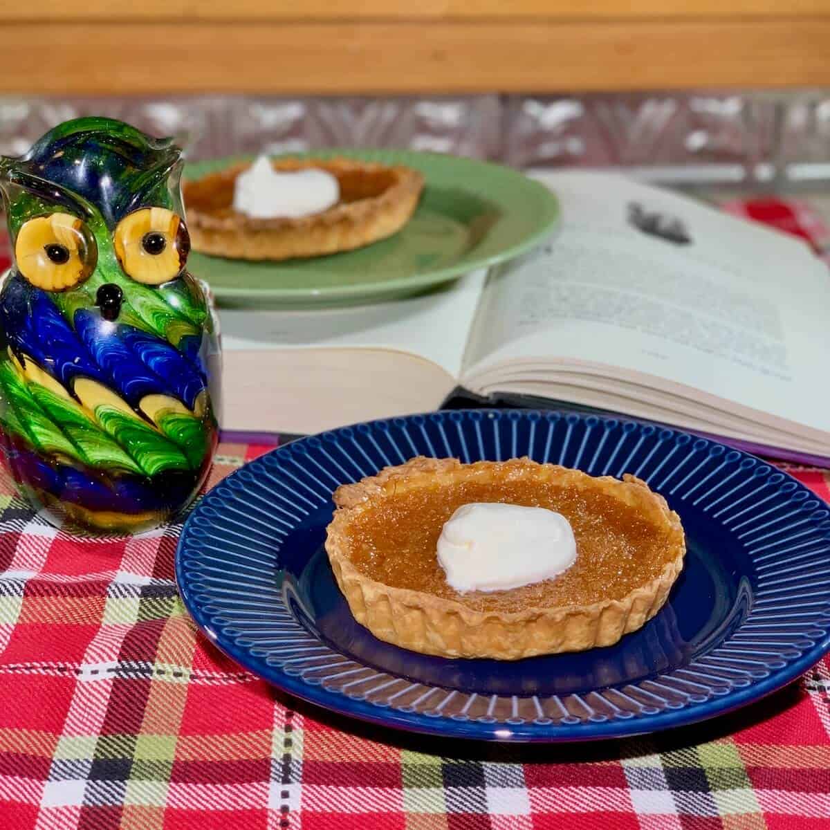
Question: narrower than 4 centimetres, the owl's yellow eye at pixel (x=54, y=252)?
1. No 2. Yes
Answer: 2.

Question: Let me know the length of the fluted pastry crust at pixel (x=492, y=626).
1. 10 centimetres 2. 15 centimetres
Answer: 1.

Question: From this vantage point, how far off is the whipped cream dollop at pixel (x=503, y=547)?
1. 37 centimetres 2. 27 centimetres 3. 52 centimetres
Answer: 3.

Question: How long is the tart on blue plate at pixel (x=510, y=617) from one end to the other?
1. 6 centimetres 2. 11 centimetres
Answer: 2.

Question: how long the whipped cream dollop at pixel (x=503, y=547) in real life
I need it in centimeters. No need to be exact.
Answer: 4 centimetres.

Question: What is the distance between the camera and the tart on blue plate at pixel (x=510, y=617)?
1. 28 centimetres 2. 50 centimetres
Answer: 2.

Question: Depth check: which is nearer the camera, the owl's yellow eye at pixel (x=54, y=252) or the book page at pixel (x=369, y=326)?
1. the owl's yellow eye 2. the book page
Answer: 1.

